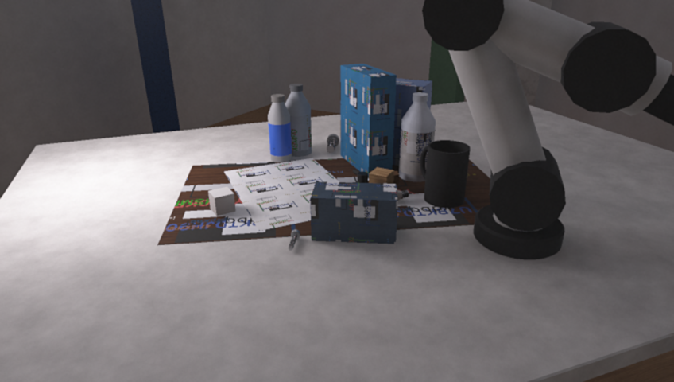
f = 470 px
delta depth the bolt at pixel [332, 142] vs the box at pixel [367, 116] in mm? Tell me briefly.
About 192 mm.
Tell me if point [566, 169] is farther away than point [598, 91].
yes
depth from camera for point [389, 76]
Use mm. Tell me briefly.
Looks like 938 mm.
How far from the camera would you say the cube at pixel [222, 200] is in mm? Tell me briefly.
Maybe 847 mm.
Which is the far one, point [462, 181] or point [322, 201]? Answer in a sentence.
Point [462, 181] sits farther back.
